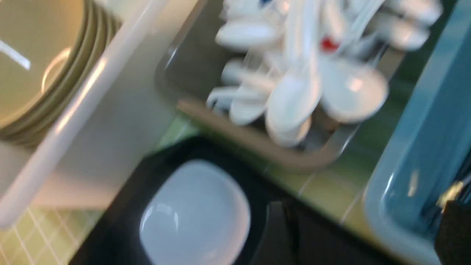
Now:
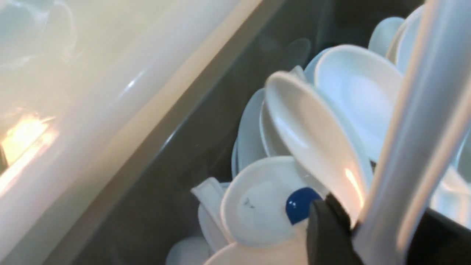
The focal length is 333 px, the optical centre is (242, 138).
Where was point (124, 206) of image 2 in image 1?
[191, 31]
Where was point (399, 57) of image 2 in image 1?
out of view
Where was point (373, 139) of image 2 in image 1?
out of view
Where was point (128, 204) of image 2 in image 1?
[192, 31]
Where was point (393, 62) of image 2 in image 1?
out of view
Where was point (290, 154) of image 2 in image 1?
out of view
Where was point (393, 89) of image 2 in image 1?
out of view
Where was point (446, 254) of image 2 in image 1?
on the gripper
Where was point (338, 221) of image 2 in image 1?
on the gripper
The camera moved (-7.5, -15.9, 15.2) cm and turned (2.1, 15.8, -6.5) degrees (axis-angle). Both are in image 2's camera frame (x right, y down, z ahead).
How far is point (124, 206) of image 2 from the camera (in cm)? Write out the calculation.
Match in image 1: (191, 31)
Lens distortion: small
Corrected for the turn = (191, 31) rotated by (-2.1, -15.8, 6.5) degrees = (105, 26)
Disparity in y = 26 - 206 = -180 px
Pixels from centre = 26 - 138 = -112 px
Depth = (focal length · move down - pixels from centre · move ahead) / disparity = (333 · (-15.9) - (-112) · 15.2) / (-180) = (-5294.7 - (-1702.4)) / (-180) = -3592.3 / (-180) = 20.0 cm
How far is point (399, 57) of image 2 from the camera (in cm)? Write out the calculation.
Match in image 1: out of view, so can't triangulate
Estimated depth ≈ 18.2 cm
